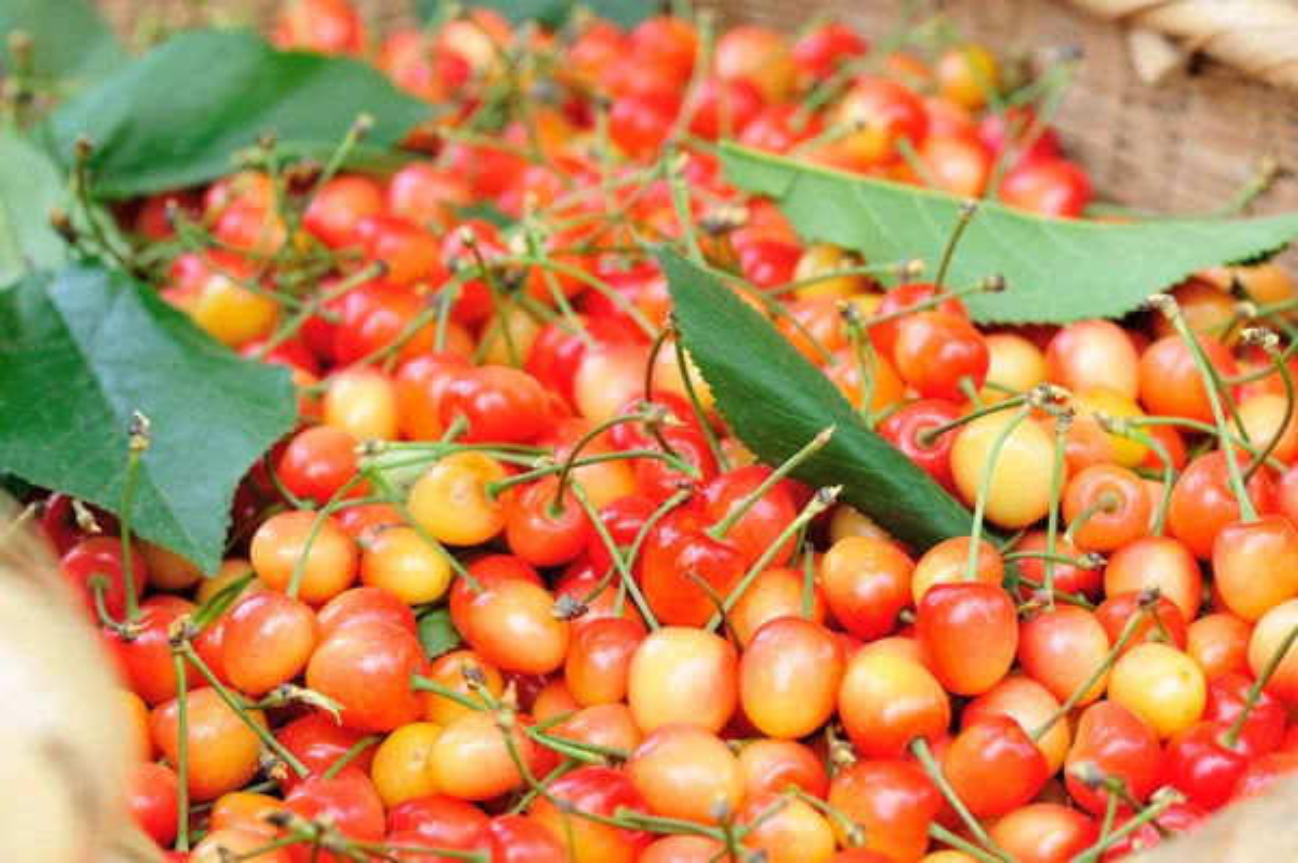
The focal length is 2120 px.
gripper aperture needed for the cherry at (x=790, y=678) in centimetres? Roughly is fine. Probably around 2 centimeters.
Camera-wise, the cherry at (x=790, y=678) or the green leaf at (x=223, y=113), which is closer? The cherry, it seems.
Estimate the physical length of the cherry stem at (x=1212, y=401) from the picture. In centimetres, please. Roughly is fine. Somewhere around 4 centimeters.
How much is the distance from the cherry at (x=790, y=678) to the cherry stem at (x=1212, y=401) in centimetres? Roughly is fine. Looks like 8 centimeters.
